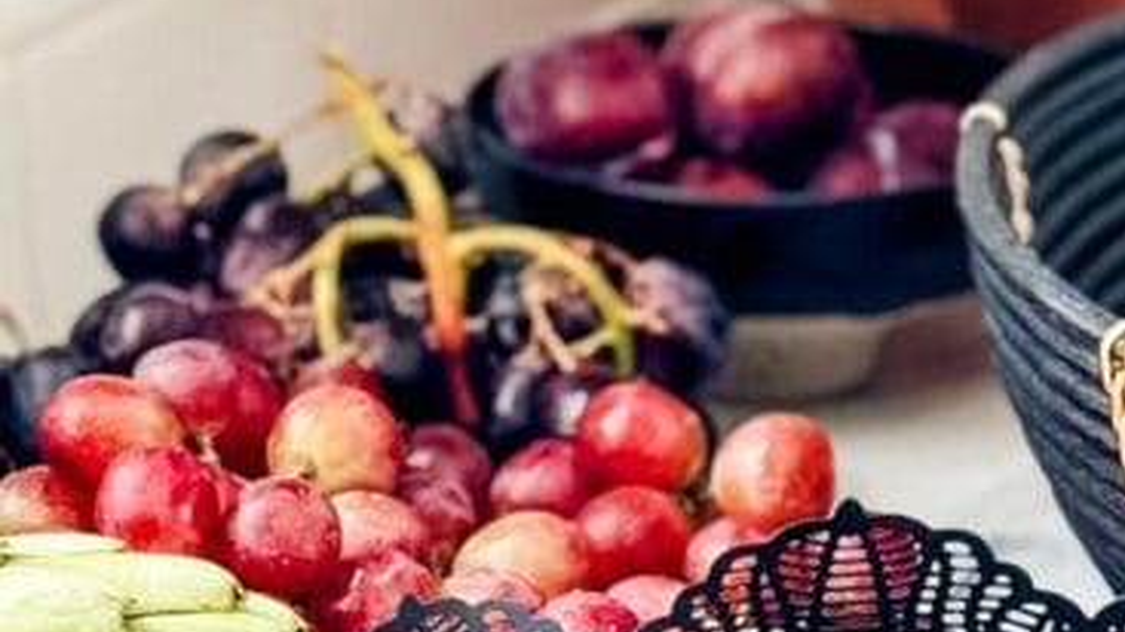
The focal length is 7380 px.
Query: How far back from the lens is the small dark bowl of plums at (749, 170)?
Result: around 167.6 centimeters
